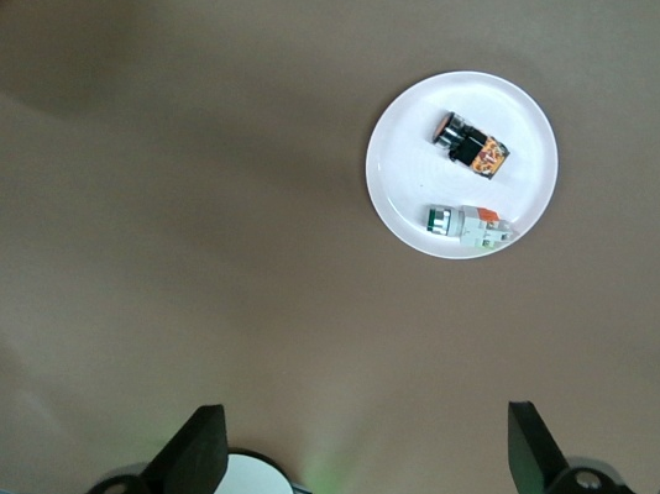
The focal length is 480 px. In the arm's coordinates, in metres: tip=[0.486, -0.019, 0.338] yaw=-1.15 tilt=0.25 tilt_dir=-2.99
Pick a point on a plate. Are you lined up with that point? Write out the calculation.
Plate: pixel (413, 177)
Going straight down, the gripper lands at: (406, 179)
Offset right in the picture ≈ 0.008 m
Offset up in the picture ≈ 0.002 m
Picture right, in the arm's axes = (cos(yaw), sin(yaw)) = (cos(-1.15), sin(-1.15)) = (0.408, -0.913)
Picture up, in the arm's axes = (-sin(yaw), cos(yaw)) = (0.913, 0.408)
Move = offset right × picture right + offset up × picture up = 0.008 × (0.408, -0.913) + 0.002 × (0.913, 0.408) = (0.005, -0.006) m
New position = tip + move = (0.486, -0.019) + (0.005, -0.006) = (0.491, -0.025) m
Distance to move = √(0.005² + (-0.006)²) = 0.008 m
Lined up (within 0.02 m)? 0.008 < 0.02, so yes
